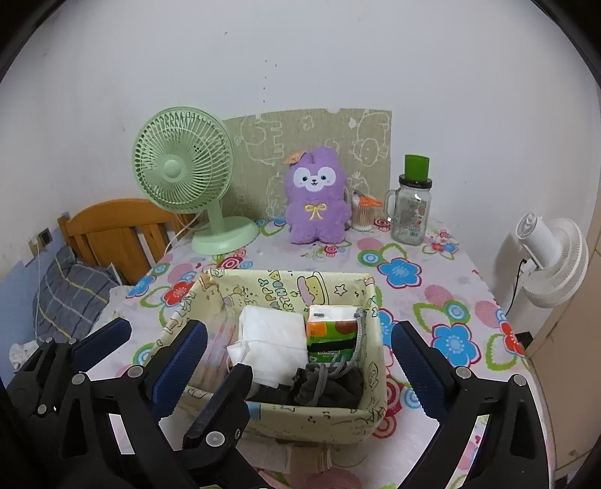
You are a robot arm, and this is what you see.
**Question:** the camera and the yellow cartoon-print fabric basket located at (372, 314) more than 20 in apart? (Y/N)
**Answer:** N.

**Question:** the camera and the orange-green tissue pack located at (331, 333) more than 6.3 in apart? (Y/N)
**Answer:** Y.

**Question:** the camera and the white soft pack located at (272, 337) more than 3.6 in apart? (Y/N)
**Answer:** Y.

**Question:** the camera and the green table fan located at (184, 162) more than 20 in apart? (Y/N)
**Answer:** N.

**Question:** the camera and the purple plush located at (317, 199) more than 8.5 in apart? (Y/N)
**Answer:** Y.

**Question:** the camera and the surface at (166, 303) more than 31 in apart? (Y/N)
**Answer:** N.

